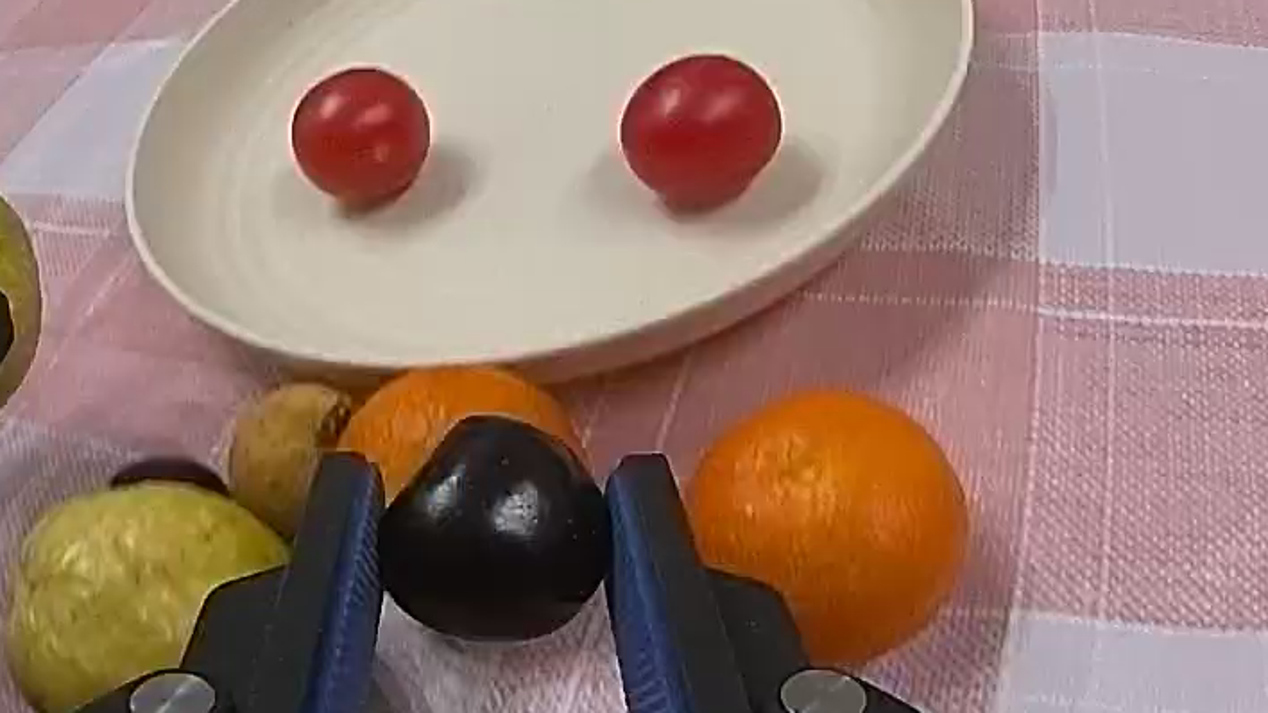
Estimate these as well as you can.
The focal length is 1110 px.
Pushing the small brownish fruit at <287, 439> to the dark plum at <496, 550> moves it, in depth from the camera, closer
If the robot picked up the small brownish fruit at <287, 439>, it would carry it to the dark plum at <496, 550> by moving it to the right in the frame.
